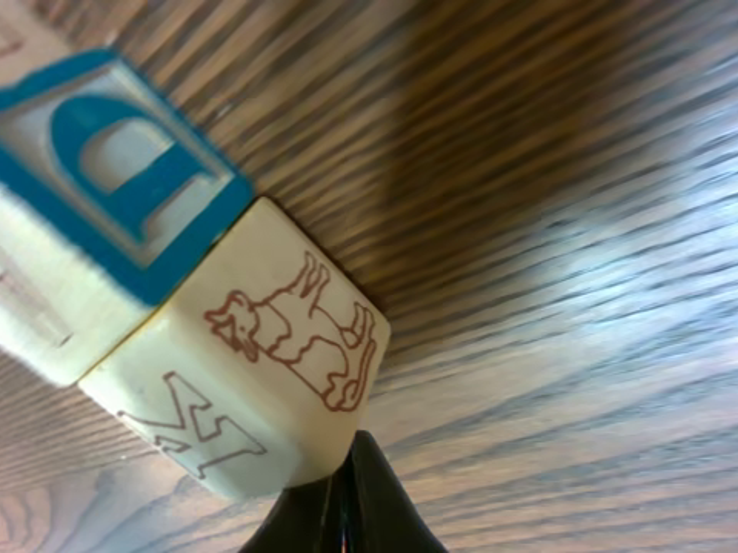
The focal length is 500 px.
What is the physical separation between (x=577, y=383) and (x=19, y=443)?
18.4 cm

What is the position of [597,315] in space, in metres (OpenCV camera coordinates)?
(0.035, 0.006, 0.078)

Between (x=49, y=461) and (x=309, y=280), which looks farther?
(x=49, y=461)

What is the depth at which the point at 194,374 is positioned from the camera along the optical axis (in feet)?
0.200

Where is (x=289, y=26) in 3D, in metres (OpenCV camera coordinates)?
(-0.010, -0.032, 0.062)

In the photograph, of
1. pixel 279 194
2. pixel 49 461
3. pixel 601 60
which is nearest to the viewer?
pixel 601 60

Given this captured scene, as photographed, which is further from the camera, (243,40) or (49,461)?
(49,461)

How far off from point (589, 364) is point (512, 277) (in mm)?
22

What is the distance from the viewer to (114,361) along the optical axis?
6.2 cm

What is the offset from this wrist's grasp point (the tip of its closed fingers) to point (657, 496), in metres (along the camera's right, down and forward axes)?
(0.062, 0.009, 0.005)

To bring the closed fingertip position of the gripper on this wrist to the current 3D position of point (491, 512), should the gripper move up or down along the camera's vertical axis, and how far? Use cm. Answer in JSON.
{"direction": "down", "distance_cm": 2.1}

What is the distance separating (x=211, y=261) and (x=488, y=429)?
0.066 metres

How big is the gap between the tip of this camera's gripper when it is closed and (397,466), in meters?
0.026

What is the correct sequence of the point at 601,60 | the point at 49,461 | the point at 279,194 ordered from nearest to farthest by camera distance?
1. the point at 601,60
2. the point at 279,194
3. the point at 49,461

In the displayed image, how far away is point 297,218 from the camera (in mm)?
80

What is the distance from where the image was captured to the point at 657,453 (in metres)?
0.093

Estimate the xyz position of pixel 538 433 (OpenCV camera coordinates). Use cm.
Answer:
(3.2, 3.0, 9.7)

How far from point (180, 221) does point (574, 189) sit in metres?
0.052

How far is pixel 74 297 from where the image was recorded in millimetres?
57

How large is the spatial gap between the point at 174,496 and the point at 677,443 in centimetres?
14.5

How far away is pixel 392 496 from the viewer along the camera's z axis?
67 mm

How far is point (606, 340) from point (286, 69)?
0.063 m

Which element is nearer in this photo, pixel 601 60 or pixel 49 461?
pixel 601 60

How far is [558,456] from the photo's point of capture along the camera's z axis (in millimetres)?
100

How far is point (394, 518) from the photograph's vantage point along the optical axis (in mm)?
62

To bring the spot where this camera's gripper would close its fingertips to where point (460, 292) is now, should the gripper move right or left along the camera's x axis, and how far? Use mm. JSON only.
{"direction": "right", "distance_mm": 20}

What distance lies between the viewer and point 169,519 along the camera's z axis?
174 mm
